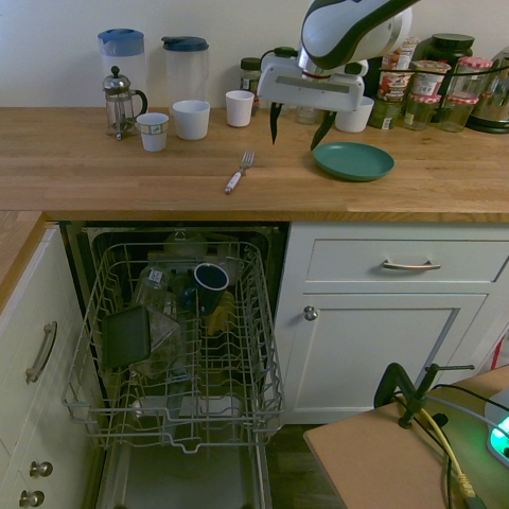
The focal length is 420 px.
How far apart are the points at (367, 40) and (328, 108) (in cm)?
22.0
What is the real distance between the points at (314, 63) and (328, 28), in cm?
5.8
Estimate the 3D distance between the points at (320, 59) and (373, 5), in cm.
9.9
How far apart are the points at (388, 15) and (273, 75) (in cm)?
27.7
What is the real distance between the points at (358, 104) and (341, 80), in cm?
6.6
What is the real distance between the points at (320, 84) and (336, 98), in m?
0.04
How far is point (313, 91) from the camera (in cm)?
80.6
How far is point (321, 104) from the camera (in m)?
0.82
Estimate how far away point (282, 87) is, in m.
0.81
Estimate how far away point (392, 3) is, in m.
0.53
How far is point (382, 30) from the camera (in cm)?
61.5
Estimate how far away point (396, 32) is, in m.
0.63
